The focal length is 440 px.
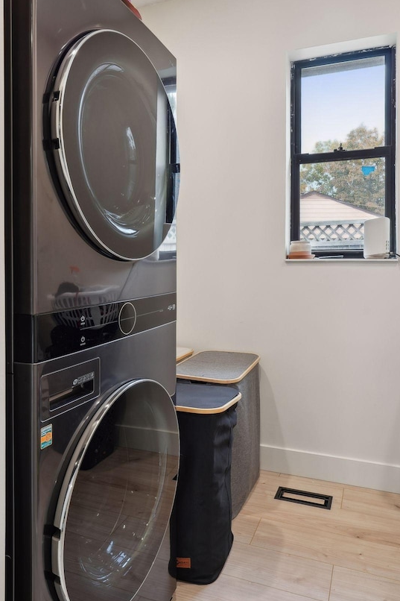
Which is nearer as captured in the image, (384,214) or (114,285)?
(114,285)

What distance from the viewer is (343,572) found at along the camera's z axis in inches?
63.2

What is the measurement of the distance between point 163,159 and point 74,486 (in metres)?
0.83

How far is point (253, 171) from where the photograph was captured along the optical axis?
7.65ft

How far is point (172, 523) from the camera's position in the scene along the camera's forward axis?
141 cm

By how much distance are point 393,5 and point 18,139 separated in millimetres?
2090

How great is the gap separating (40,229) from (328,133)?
6.69 ft

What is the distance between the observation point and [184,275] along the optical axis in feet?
8.33

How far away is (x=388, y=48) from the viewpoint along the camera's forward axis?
2212 millimetres

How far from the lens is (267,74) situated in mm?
2271

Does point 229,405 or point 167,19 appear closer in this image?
point 229,405

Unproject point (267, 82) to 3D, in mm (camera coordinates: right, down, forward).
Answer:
(360, -1157, 2271)

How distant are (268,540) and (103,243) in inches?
57.9

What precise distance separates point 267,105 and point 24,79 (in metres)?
1.78

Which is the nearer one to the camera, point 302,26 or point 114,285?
point 114,285

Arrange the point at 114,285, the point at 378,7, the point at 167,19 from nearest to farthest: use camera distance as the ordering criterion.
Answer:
the point at 114,285 < the point at 378,7 < the point at 167,19

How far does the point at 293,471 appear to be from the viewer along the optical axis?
2.33 metres

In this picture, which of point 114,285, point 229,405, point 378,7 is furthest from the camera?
point 378,7

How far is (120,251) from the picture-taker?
99 cm

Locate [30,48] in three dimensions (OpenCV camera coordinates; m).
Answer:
(-0.30, -0.44, 0.75)

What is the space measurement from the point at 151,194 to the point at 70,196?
0.34m

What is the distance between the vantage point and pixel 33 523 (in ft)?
2.65

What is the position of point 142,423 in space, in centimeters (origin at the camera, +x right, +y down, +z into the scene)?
(-15, 32, 115)
